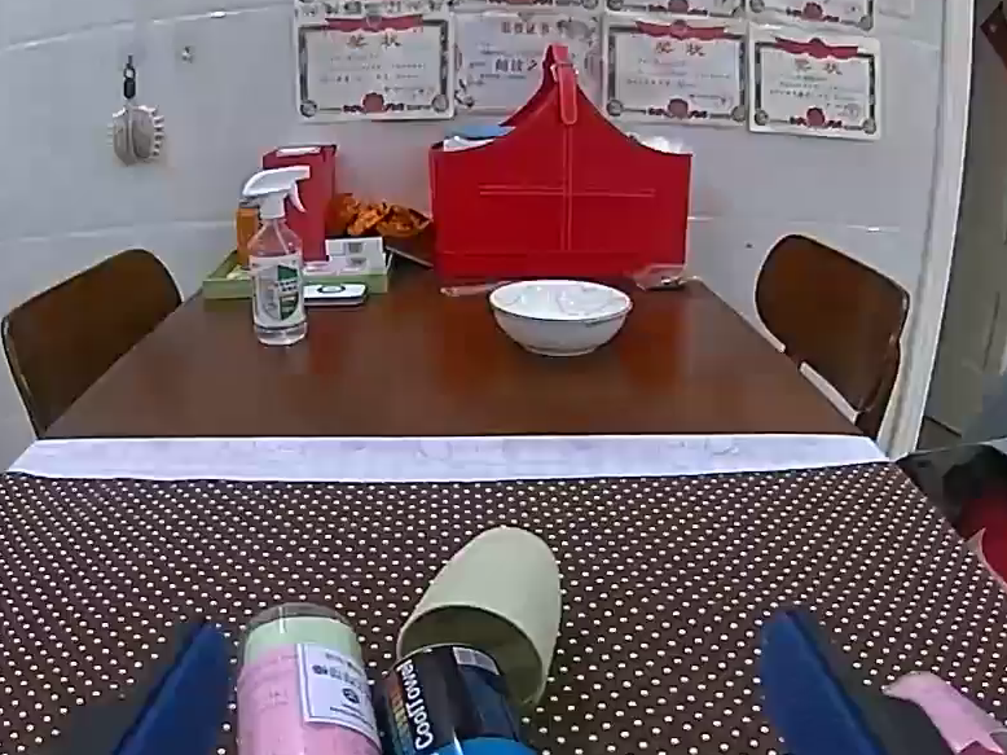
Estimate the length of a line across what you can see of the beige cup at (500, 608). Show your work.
Real size ≈ 7.0 cm
Edge pixels: (433, 582), (558, 632)
Apparent size = sqrt((558 - 433)^2 + (632 - 582)^2) = 135 px
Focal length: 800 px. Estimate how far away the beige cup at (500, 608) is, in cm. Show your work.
Distance = focal length * real size / apparent size = 800 * 7.0 / 135 = 41.5 cm
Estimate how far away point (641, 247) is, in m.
1.237
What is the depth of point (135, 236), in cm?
138.4
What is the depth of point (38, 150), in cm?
130.2
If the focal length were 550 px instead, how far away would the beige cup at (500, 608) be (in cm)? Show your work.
Distance = focal length * real size / apparent size = 550 * 7.0 / 135 = 28.5 cm
